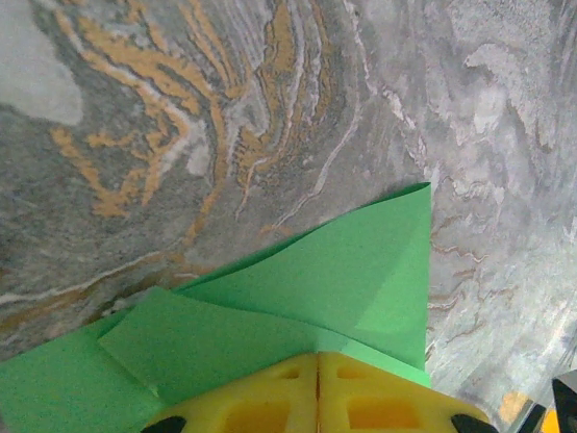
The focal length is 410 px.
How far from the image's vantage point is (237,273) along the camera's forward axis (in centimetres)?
7.1

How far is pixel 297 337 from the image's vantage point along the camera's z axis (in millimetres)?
84

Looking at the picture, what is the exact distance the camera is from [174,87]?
0.055 m

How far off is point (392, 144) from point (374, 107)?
1.2 centimetres

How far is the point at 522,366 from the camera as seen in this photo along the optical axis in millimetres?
302

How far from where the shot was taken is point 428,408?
6.3 centimetres

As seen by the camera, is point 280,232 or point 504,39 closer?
point 280,232

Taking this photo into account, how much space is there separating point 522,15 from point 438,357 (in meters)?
0.125

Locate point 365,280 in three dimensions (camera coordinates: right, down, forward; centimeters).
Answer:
(1.8, 1.5, 9.8)

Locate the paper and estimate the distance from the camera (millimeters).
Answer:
(335, 273), 89 millimeters

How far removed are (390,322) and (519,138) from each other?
0.099 meters

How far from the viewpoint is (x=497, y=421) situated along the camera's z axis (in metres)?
0.287

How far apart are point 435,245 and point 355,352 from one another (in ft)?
0.152

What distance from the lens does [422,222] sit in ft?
0.362

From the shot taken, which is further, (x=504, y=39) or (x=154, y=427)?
(x=504, y=39)

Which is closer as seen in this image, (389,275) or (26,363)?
(26,363)

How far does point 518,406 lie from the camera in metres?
0.339

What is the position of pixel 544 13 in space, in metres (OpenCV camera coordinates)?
(0.091, -0.073, 0.140)
